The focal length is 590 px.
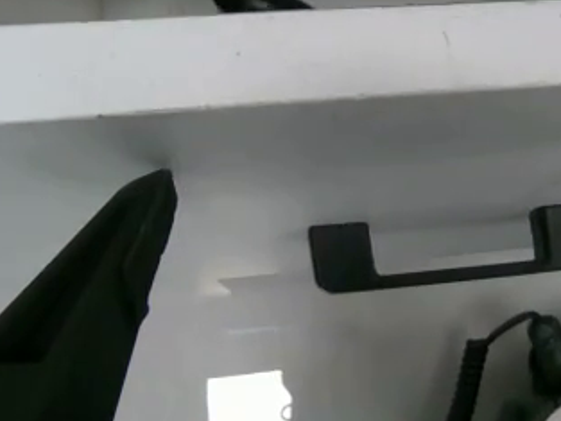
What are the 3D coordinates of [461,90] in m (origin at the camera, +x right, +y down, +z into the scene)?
(0.032, -0.021, 0.101)

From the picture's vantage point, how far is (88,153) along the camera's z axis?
117 mm

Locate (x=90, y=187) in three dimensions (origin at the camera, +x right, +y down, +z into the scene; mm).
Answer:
(-43, -5, 139)

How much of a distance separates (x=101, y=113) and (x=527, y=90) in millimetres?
74

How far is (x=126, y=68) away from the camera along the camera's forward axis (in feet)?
0.34

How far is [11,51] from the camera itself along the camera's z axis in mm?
105

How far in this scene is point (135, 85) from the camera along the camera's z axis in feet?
0.34

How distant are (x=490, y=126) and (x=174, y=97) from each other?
0.207 ft

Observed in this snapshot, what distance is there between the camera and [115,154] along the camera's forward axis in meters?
0.12

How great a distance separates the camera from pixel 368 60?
0.10 metres

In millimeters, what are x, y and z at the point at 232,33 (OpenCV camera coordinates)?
(-8, -31, 105)

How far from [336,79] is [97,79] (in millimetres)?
40

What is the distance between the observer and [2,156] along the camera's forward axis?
0.381 feet

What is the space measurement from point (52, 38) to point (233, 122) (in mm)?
33

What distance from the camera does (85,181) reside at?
0.13 metres

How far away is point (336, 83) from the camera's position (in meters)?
0.10

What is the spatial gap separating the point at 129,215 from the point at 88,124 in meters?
0.02
